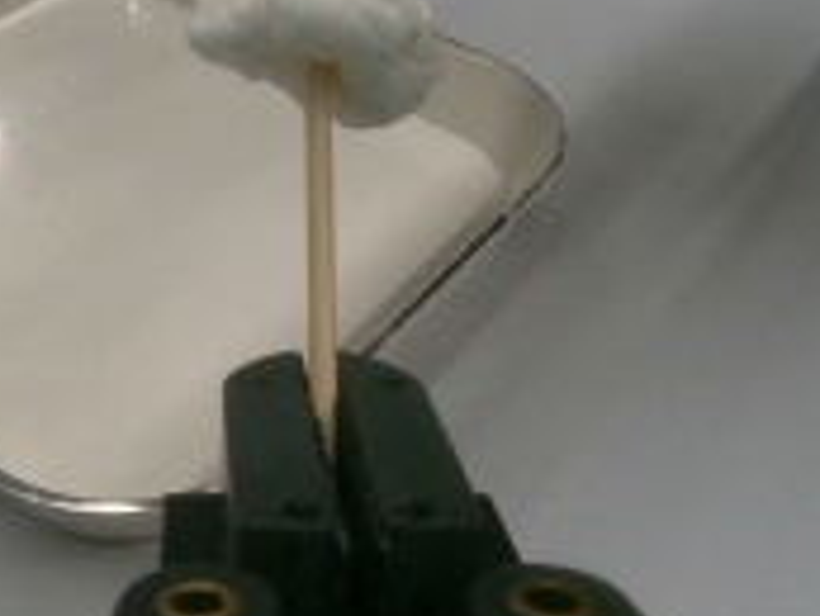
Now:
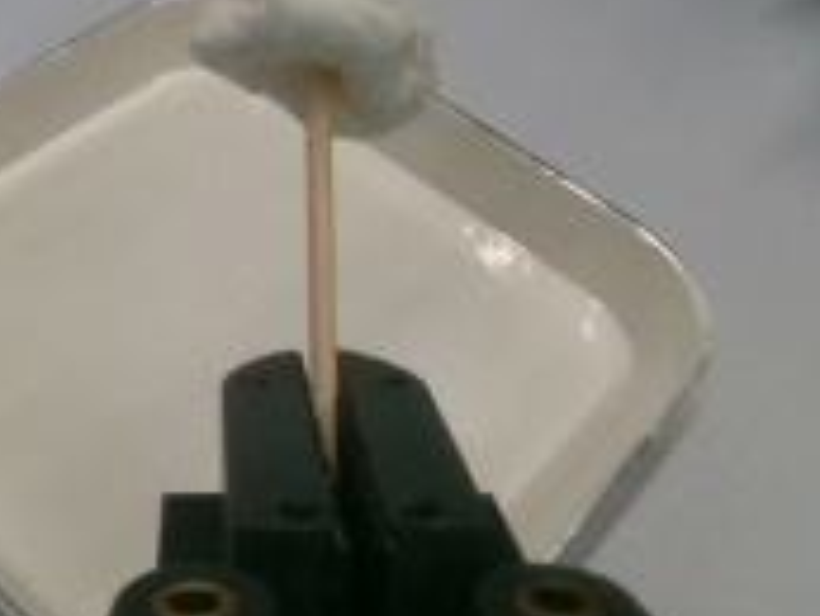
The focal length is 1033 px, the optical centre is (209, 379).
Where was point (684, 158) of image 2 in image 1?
[561, 34]
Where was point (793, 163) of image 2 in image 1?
[668, 32]
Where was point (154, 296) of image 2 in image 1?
[37, 163]
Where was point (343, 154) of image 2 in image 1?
hidden
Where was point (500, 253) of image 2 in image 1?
hidden
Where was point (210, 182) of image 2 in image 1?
[95, 72]
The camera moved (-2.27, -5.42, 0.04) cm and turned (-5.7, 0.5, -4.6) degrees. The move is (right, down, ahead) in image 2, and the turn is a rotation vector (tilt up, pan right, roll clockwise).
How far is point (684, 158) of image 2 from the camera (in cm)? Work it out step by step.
In image 1: (561, 34)
Lens distortion: small
Without the rotation = (561, 34) rotated by (5.7, -0.5, 4.6) degrees = (596, -53)
Parallax in y = -53 - 158 = -211 px
Pixels from centre = -53 - 379 = -432 px
Depth = (focal length * move down - pixels from centre * move ahead) / parallax = (1033 * (-5.42) - (-432) * 0.04) / (-211) = (-5598.86 - (-17.28)) / (-211) = -5581.58 / (-211) = 26.5 cm
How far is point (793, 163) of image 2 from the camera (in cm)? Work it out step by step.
In image 1: (668, 32)
Lens distortion: small
Without the rotation = (668, 32) rotated by (5.7, -0.5, 4.6) degrees = (706, -45)
Parallax in y = -45 - 163 = -208 px
Pixels from centre = -45 - 379 = -424 px
Depth = (focal length * move down - pixels from centre * move ahead) / parallax = (1033 * (-5.42) - (-424) * 0.04) / (-208) = (-5598.86 - (-16.96)) / (-208) = -5581.9 / (-208) = 26.8 cm
